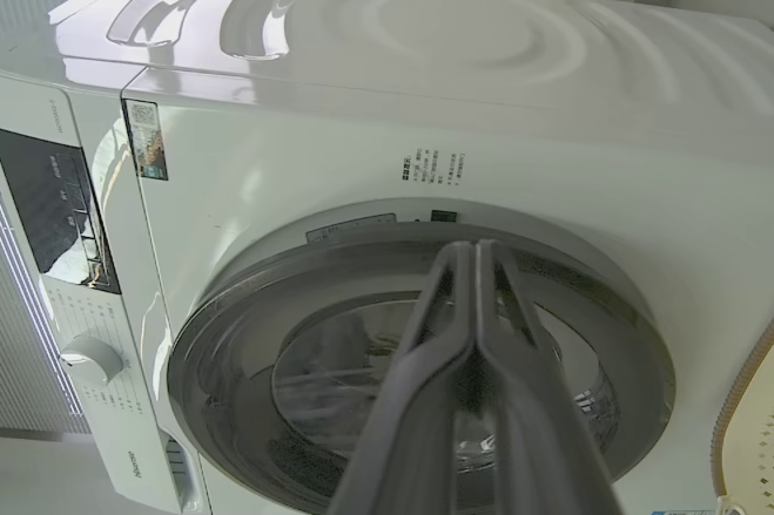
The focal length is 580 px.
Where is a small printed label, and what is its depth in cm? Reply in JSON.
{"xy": [146, 141], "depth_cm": 42.7}
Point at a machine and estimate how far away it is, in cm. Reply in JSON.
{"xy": [271, 121], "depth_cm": 42.0}
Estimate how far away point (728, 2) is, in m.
0.95
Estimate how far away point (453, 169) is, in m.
0.45
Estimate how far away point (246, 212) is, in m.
0.46
